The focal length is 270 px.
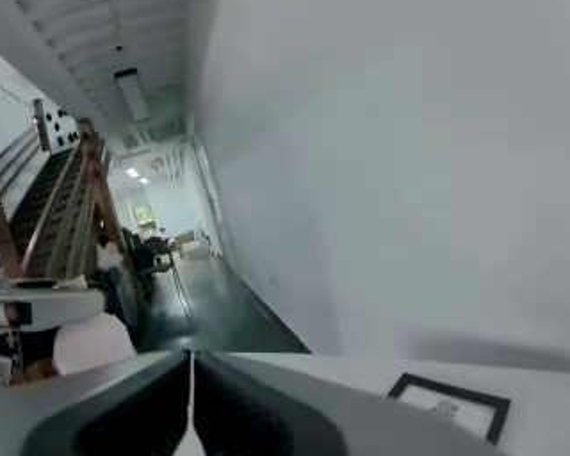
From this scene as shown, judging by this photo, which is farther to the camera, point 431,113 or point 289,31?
point 289,31

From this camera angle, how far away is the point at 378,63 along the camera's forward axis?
0.569 meters

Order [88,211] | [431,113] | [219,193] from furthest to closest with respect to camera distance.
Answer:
[219,193] > [88,211] > [431,113]

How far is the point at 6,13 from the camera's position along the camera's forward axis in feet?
2.332

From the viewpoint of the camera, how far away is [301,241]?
130.5cm

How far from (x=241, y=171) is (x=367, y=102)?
1367 millimetres

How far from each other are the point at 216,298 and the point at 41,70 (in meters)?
2.860

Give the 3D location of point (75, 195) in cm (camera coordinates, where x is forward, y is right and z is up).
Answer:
(170.6, -165.8, 26.7)

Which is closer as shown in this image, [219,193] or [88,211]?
[88,211]

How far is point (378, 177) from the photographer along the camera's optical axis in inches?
28.15

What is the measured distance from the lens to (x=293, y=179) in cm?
119.3

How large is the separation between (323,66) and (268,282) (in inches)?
64.28

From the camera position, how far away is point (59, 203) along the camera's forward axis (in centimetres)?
139.4

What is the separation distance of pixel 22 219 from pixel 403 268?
391.6cm

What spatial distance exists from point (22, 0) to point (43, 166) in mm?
3735

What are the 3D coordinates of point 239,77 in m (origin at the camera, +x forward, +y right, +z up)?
(1.339, -0.209, 0.823)

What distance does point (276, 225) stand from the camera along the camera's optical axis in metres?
1.570

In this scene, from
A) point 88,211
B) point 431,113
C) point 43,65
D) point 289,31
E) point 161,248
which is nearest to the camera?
point 431,113

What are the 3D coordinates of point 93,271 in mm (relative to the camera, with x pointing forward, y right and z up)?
(1949, -1659, -415)

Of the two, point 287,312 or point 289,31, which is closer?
point 289,31

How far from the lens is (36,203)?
2607mm

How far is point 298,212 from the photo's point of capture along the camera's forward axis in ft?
4.118

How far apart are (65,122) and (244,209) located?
5.893 meters
